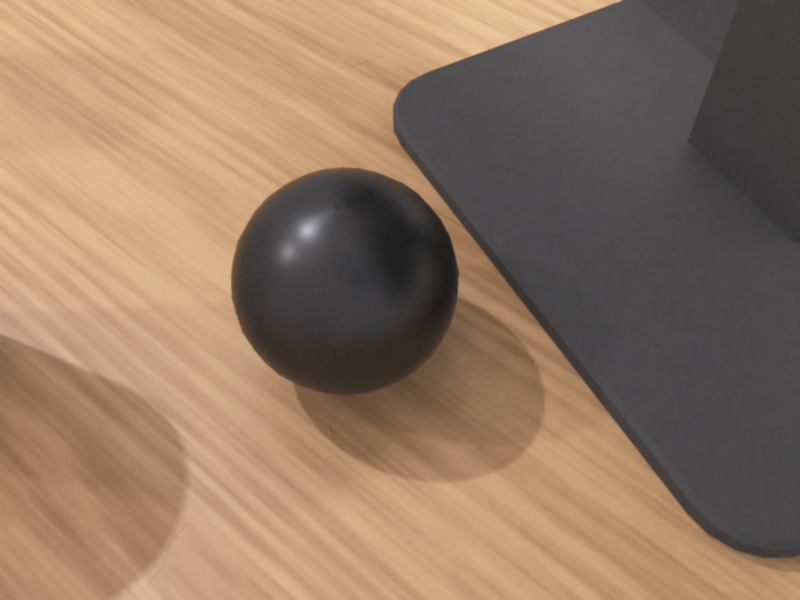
<question>how wide the ball at column 344, row 281 is?
A. 12.3 cm B. 6.3 cm</question>
<answer>B.</answer>
